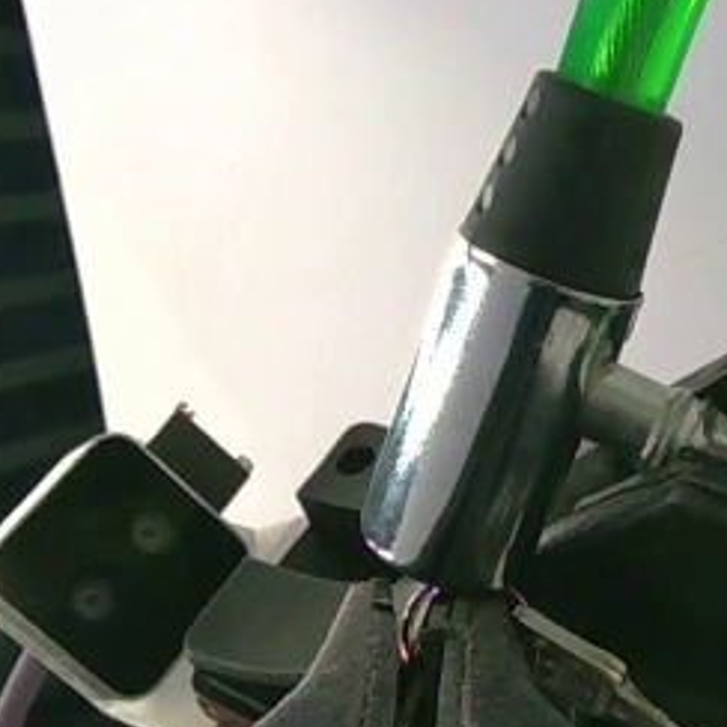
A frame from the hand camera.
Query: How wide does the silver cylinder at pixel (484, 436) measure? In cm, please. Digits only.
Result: 2.0
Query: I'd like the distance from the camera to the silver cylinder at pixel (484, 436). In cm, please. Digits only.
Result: 12.5
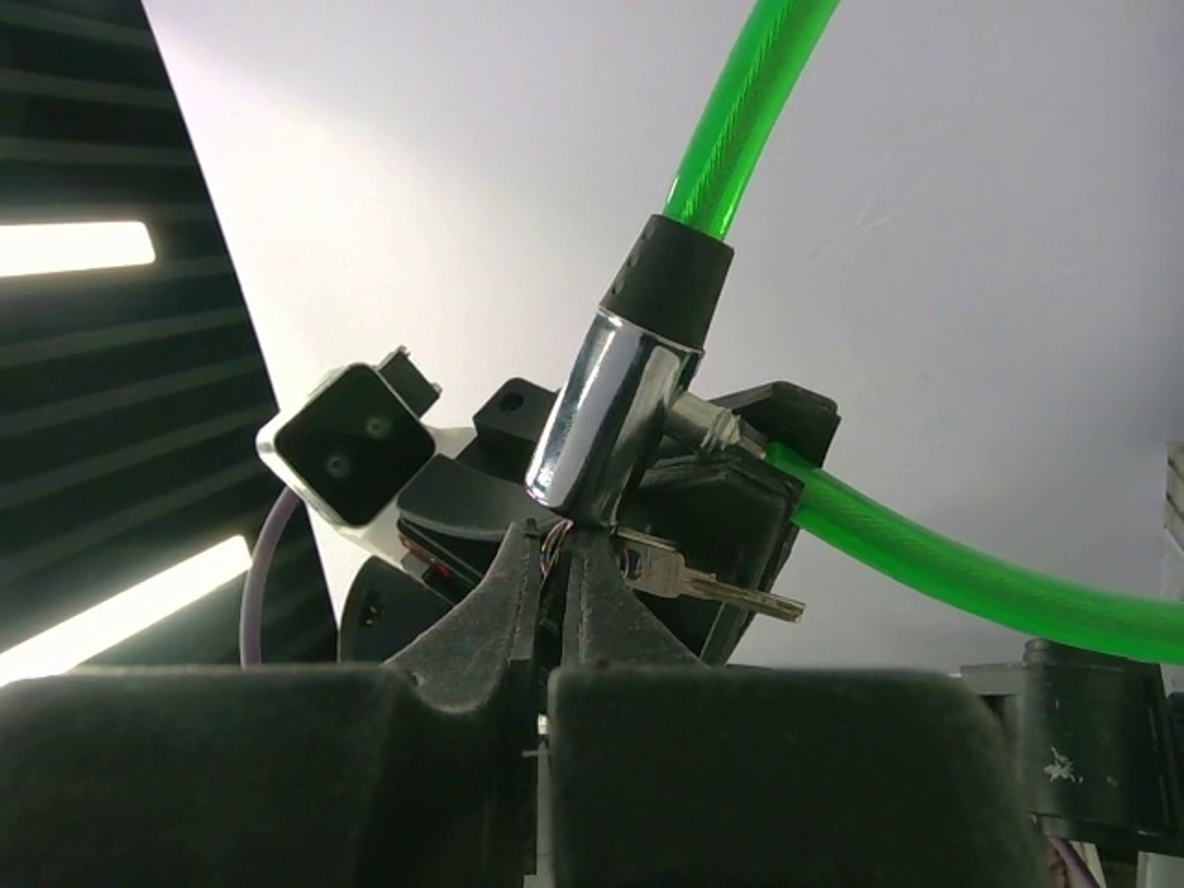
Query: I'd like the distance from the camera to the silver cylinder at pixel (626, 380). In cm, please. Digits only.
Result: 13.9
